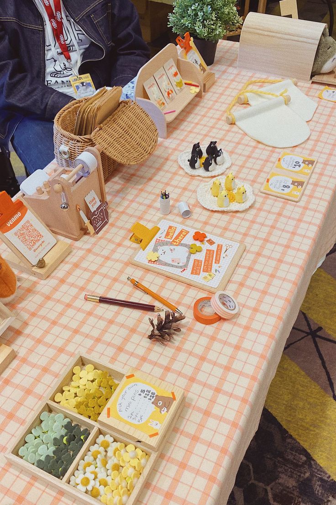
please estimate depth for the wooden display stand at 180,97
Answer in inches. It's roughly 69.0 in from the lens.
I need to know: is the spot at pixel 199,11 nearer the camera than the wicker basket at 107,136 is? Nope.
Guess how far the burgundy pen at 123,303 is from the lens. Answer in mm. 1308 mm or so.
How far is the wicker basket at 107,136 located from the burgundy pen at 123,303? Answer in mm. I'd say 392 mm.
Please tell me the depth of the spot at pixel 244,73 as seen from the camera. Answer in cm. I'd say 189.2 cm.
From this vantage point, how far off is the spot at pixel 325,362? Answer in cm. 180.4 cm from the camera.
